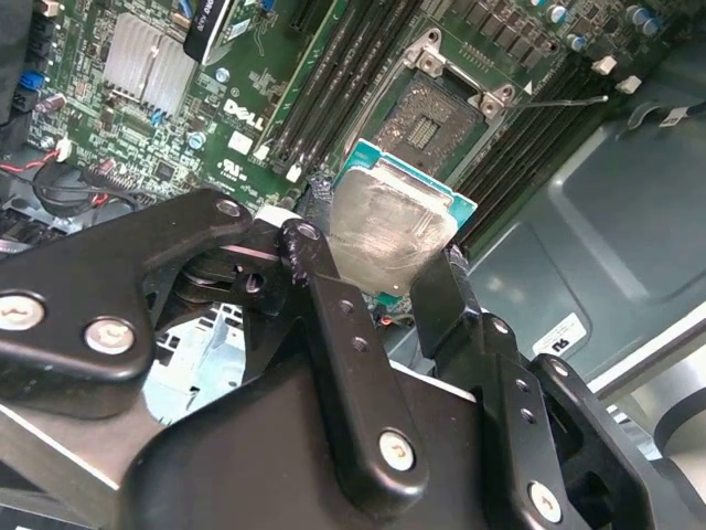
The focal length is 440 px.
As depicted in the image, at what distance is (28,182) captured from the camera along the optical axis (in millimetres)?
287

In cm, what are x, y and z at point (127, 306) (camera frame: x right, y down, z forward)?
(-3.4, 0.7, 6.6)

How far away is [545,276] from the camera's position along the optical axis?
25.8 centimetres

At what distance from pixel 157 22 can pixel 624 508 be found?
11.41 inches

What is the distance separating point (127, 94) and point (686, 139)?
308 millimetres

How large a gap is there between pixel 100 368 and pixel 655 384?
1.301ft

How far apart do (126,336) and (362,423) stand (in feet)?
0.12

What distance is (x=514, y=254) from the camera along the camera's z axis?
0.29 meters

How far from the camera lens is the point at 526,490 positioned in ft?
0.22

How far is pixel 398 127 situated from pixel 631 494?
0.23 metres

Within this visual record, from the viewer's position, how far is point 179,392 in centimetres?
30.1

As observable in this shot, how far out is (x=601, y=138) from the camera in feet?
0.89

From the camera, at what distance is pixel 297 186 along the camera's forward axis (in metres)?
0.30

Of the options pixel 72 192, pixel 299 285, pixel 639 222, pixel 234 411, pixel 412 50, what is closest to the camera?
pixel 234 411

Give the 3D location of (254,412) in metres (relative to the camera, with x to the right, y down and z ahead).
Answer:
(-0.014, 0.022, 0.064)

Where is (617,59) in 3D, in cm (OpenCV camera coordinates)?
(14.9, -11.4, 24.2)

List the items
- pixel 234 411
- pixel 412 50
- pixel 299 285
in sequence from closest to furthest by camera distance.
pixel 234 411
pixel 299 285
pixel 412 50

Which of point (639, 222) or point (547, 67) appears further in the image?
point (547, 67)

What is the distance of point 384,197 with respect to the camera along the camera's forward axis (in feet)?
0.45

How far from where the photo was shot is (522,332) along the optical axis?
25.3cm

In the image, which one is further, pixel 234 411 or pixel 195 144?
pixel 195 144

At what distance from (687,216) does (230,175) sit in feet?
0.85

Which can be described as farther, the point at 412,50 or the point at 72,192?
the point at 72,192
